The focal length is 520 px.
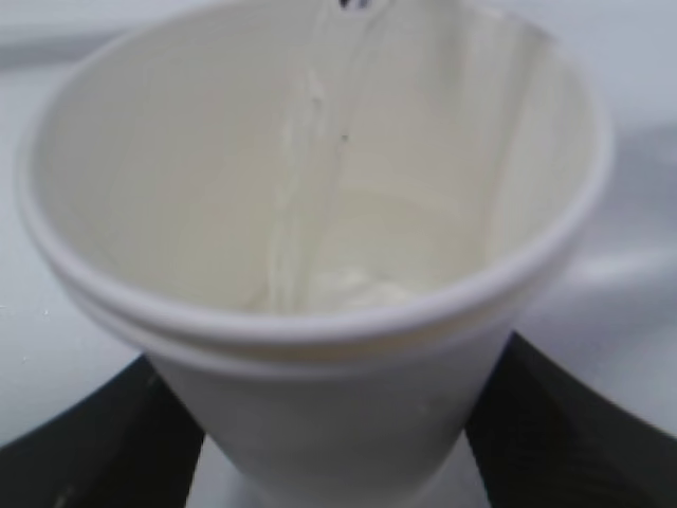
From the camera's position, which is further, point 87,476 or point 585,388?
point 585,388

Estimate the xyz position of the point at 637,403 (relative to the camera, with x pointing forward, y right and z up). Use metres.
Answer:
(0.153, 0.086, -0.049)

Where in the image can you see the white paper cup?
(318, 414)

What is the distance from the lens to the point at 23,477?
0.200ft

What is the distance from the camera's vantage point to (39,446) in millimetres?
68

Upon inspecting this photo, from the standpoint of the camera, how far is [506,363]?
0.09 m

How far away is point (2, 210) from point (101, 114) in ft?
0.66

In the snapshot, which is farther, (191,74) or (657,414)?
(657,414)

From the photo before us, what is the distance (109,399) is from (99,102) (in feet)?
0.15

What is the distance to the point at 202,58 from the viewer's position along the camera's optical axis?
0.09 metres

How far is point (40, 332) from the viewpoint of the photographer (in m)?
0.18

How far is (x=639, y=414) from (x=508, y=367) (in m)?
0.09

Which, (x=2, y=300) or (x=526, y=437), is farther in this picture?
(x=2, y=300)

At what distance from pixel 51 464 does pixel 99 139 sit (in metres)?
0.04

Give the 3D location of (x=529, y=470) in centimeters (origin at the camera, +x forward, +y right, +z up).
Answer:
(8.4, 3.0, -3.8)

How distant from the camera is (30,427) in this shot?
6.06 inches

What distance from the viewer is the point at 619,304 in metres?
0.18

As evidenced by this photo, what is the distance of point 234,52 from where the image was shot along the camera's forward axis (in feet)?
0.30
